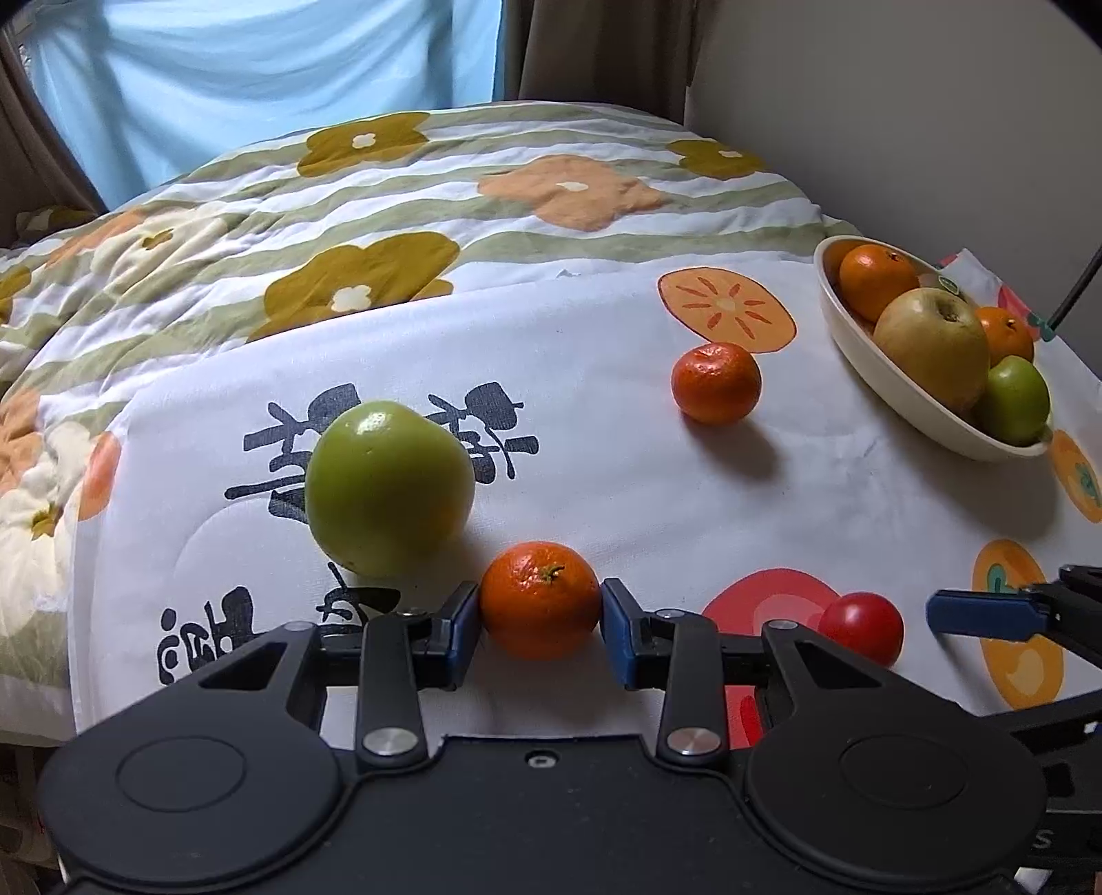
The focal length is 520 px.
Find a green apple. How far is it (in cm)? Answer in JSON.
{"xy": [388, 476], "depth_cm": 14.4}
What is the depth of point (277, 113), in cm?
97.0
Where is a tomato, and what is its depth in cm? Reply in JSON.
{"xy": [862, 623], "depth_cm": 14.5}
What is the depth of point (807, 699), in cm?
6.7
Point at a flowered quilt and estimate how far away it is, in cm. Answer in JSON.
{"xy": [293, 231], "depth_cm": 65.3}
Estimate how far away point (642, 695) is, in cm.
15.4
